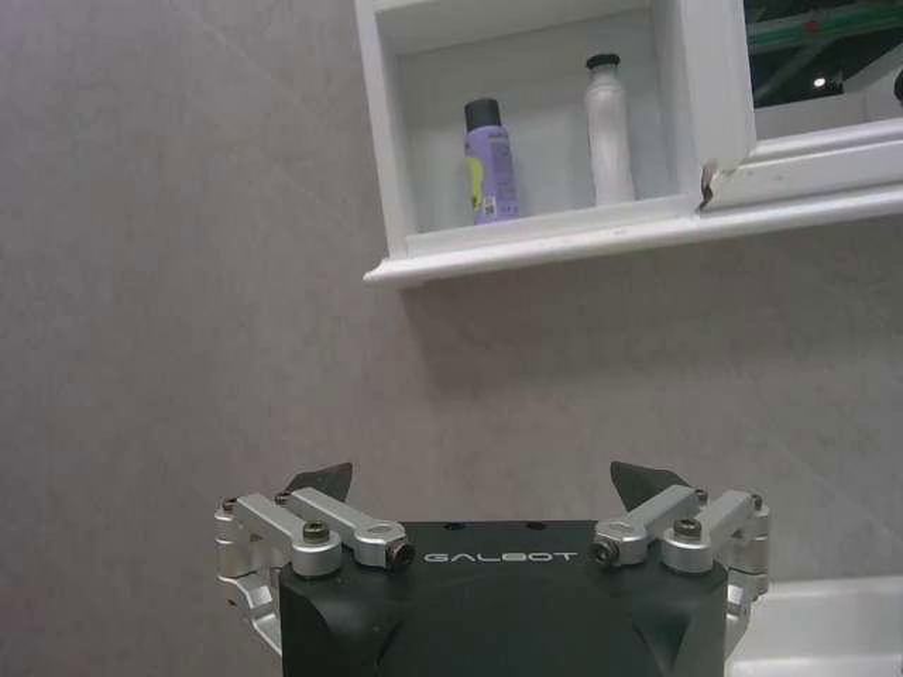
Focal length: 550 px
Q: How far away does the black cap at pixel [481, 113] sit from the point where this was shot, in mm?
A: 521 mm.
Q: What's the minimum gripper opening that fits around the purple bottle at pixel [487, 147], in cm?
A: 4.2 cm.
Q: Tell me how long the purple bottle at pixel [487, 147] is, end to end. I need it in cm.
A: 12.0 cm.
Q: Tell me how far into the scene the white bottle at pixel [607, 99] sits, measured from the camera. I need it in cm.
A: 53.7 cm.
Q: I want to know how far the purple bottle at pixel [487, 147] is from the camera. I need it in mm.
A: 517 mm.
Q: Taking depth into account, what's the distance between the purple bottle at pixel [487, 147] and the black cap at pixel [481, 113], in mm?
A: 34 mm.
